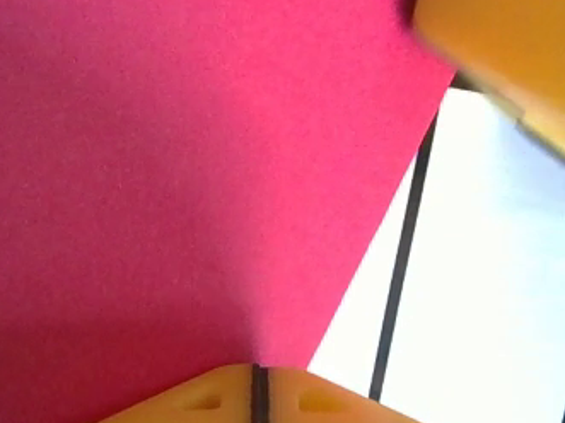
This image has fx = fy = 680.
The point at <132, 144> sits 3 in from the camera.
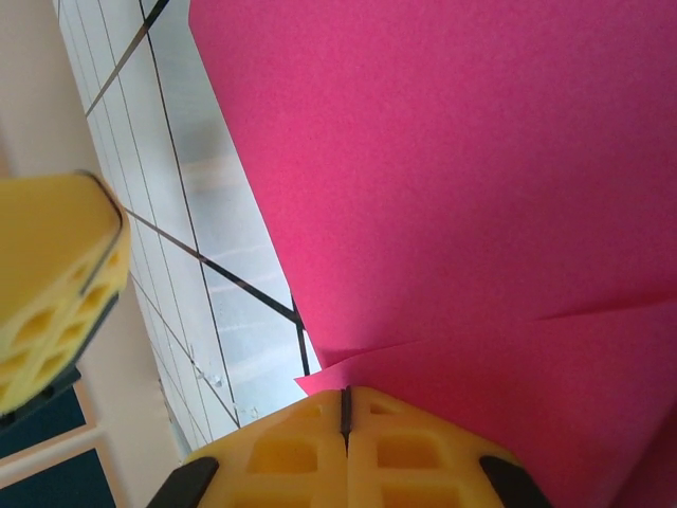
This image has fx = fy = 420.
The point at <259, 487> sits 2 in from the camera.
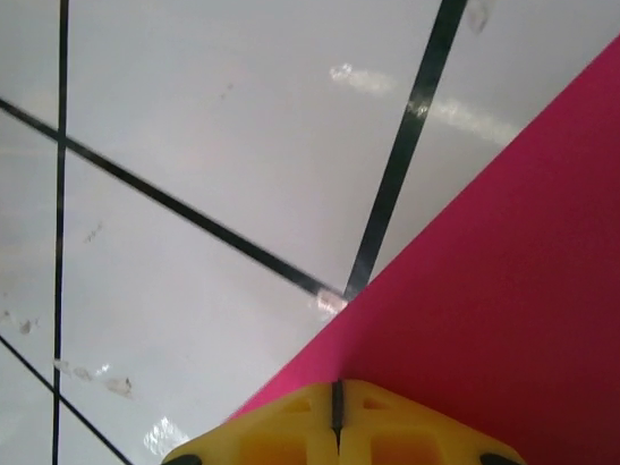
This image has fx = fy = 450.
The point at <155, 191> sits 4 in from the camera.
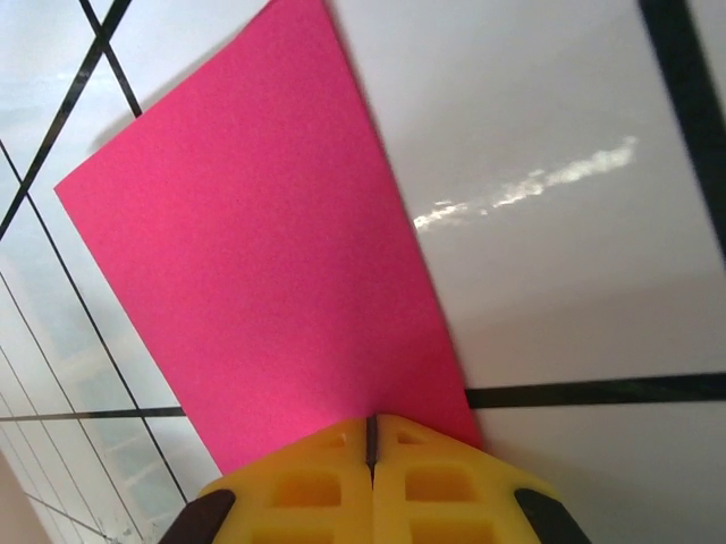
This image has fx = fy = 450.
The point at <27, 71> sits 5 in from the camera.
